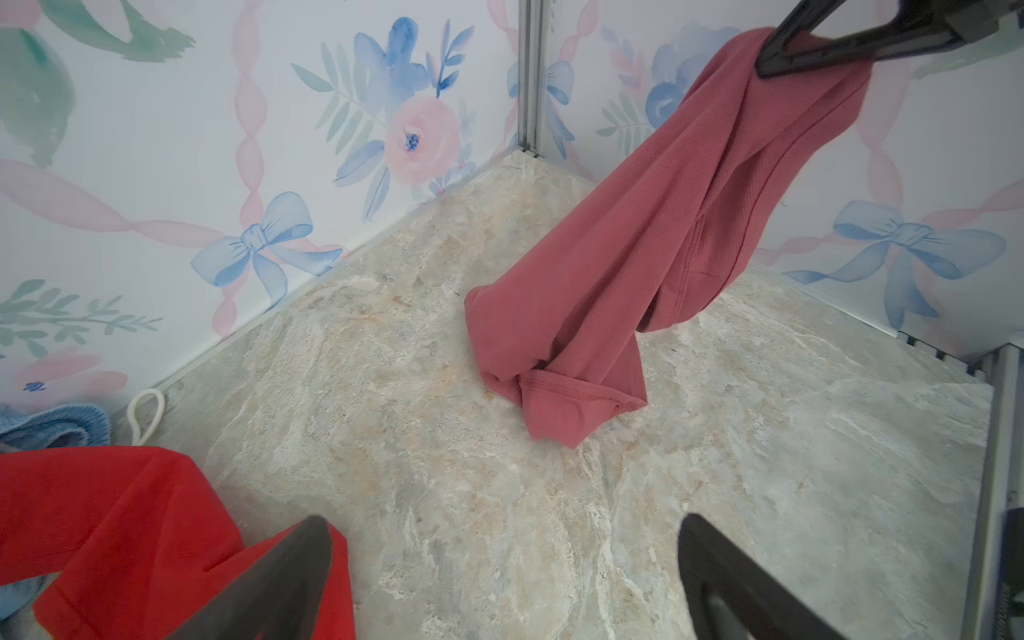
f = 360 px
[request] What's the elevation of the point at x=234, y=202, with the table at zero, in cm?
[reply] About 12.0 centimetres
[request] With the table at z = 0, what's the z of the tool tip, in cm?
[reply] About 26.4 centimetres
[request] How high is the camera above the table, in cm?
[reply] About 37.0 centimetres
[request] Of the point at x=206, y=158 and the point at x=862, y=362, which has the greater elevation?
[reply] The point at x=206, y=158
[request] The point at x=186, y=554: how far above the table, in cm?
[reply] About 5.9 centimetres
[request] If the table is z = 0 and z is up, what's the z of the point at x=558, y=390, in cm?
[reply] About 5.3 centimetres
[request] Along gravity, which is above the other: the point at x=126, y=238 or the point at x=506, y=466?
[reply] The point at x=126, y=238
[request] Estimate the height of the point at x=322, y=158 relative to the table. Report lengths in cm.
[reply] About 11.9 centimetres
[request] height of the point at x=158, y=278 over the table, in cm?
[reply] About 8.9 centimetres
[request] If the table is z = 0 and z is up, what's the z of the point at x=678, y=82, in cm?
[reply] About 14.3 centimetres
